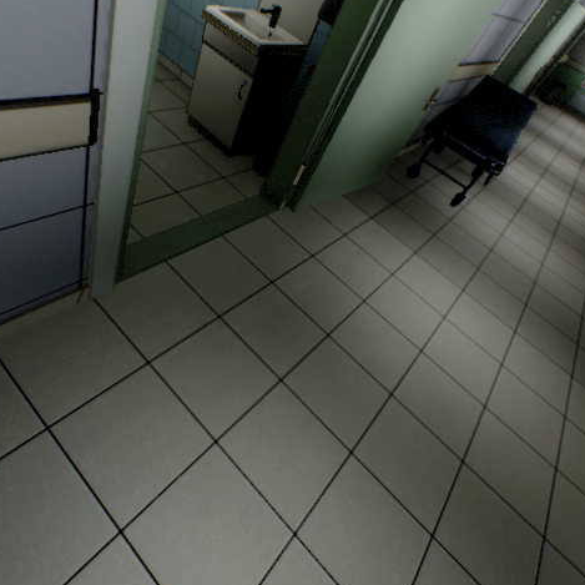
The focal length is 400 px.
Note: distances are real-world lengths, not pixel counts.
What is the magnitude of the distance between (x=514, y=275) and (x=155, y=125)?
3.68 m

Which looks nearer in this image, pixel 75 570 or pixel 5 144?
pixel 5 144

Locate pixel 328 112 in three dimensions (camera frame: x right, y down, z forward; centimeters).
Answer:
(24, -123, 266)

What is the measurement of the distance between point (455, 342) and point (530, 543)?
4.00ft

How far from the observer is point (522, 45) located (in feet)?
21.5

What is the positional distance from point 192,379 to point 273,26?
2.80 m

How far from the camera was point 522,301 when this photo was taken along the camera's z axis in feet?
12.5

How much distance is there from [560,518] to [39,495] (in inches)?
104

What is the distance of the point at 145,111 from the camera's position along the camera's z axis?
145 centimetres

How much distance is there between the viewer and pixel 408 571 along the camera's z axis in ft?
6.17

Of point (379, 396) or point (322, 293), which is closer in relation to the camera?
point (379, 396)

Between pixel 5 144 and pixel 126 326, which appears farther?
pixel 126 326

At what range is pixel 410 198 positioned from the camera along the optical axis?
14.1ft

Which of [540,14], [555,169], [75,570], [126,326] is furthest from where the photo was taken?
[555,169]

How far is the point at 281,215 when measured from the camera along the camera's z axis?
10.5 feet

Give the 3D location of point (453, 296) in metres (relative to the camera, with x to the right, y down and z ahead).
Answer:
(1.31, 0.02, 3.42)

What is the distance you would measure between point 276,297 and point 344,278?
651mm

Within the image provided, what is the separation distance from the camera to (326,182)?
128 inches

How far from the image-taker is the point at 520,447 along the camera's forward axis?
2.64 metres

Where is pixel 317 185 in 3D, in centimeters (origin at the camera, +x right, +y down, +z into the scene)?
(19, -87, 317)

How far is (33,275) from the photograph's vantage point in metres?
1.63

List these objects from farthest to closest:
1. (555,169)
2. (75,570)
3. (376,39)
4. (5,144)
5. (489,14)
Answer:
(555,169)
(489,14)
(376,39)
(75,570)
(5,144)

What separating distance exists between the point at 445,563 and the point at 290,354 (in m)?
1.19
